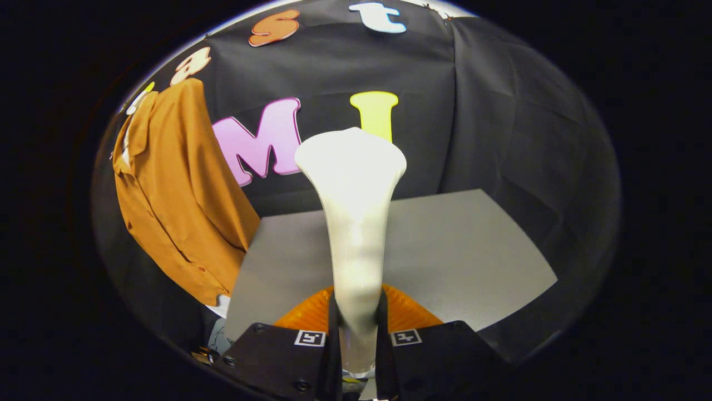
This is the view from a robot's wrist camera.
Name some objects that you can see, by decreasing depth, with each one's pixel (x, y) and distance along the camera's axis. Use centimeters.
- yellow letter: [374, 108], 55.3 cm
- purple letter M: [277, 131], 52.5 cm

